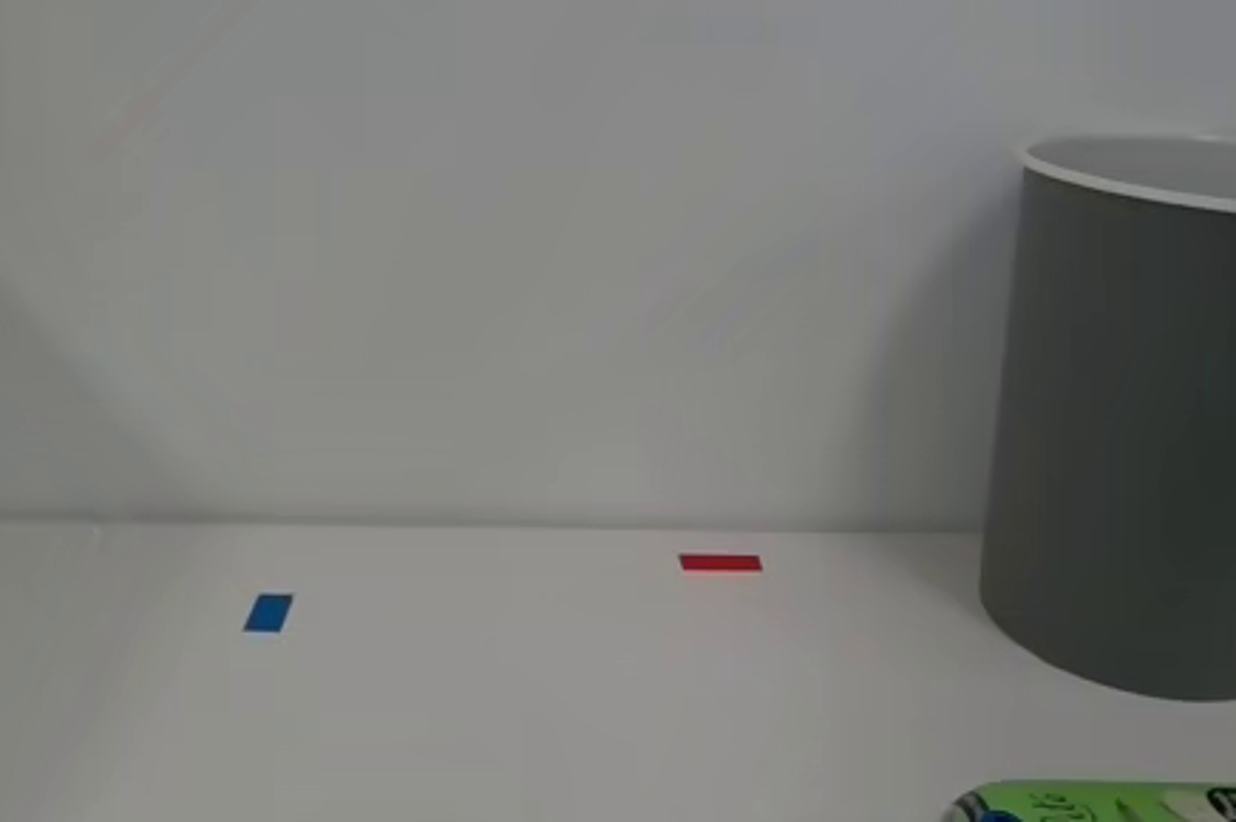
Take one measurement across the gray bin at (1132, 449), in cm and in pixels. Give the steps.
True size ≈ 27.6 cm
Opposite edges: (1126, 140), (1126, 687)
Size in the image = 687 - 140 = 547 px
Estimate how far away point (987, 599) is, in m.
0.59
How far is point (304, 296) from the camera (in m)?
0.59
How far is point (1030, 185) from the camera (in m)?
0.49
